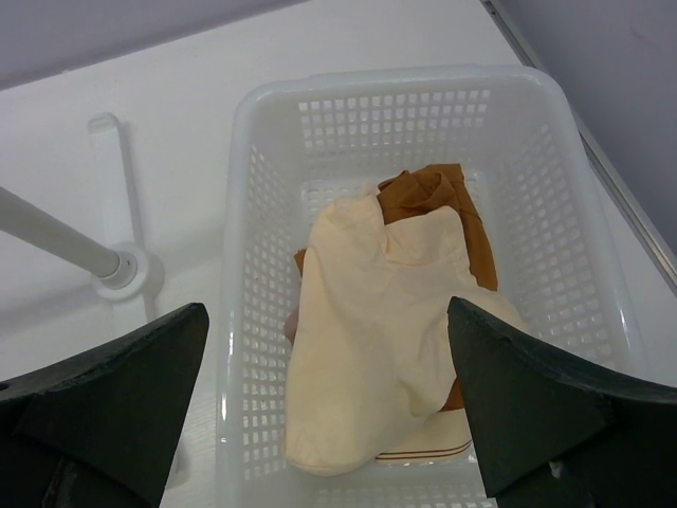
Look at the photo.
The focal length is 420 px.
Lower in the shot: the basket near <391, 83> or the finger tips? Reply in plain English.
The finger tips are lower in the shot.
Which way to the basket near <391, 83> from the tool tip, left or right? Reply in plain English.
The side of the gripper that the basket near <391, 83> is on is the right.
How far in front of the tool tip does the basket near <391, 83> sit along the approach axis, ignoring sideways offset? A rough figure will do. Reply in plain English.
Projected onto the approach axis, the distance from the fingertips to the basket near <391, 83> comes to 25cm.
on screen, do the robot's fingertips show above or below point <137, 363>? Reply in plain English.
In the frame, the robot's fingertips are above point <137, 363>.
